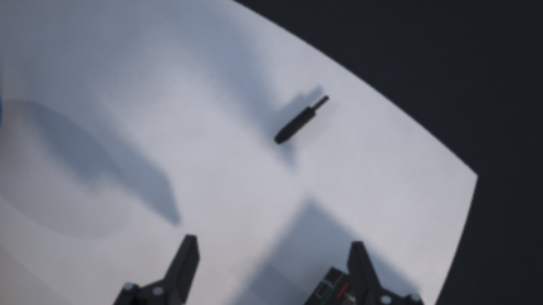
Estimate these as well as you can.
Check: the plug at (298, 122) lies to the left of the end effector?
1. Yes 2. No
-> 2
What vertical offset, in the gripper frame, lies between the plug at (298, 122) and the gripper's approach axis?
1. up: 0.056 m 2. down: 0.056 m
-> 1
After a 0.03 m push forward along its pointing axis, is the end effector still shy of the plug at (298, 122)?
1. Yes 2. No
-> 1
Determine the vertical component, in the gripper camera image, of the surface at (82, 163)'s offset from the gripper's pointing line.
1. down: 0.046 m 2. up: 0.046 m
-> 2
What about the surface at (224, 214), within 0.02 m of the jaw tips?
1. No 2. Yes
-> 1
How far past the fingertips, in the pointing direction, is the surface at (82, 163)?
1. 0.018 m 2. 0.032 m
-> 1
